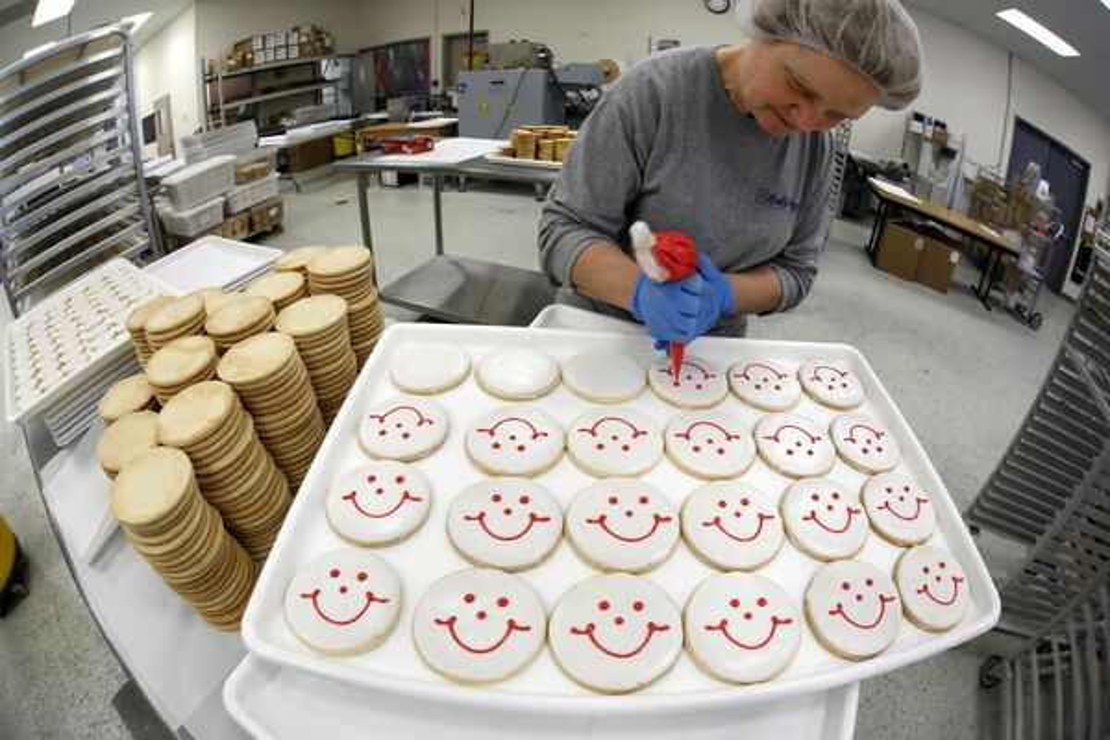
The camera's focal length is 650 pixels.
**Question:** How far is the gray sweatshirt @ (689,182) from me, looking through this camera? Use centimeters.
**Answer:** 103.7cm

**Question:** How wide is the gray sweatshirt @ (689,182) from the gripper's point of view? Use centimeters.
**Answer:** 44.6cm

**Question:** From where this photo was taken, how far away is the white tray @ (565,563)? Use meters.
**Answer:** 0.684m

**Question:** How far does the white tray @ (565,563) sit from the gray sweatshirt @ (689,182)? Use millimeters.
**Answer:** 646mm

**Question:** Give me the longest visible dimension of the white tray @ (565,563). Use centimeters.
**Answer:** 70.8cm

